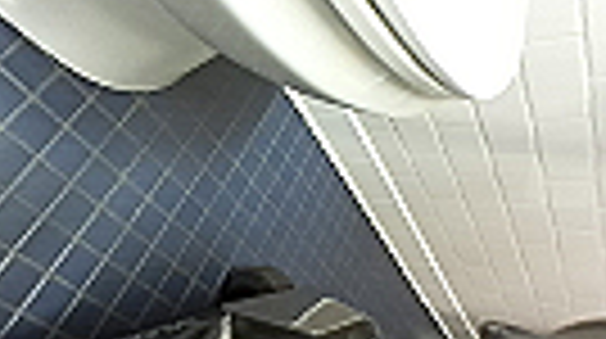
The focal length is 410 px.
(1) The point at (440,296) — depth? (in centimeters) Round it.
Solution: ~138 centimeters.
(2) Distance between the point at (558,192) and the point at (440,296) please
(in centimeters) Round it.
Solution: ~70 centimeters.
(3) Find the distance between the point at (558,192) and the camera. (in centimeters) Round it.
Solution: ~79 centimeters.
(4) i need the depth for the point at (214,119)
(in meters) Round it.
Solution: ~0.71 meters.
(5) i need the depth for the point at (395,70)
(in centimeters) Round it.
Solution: ~26 centimeters.
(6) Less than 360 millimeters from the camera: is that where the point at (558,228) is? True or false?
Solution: False.
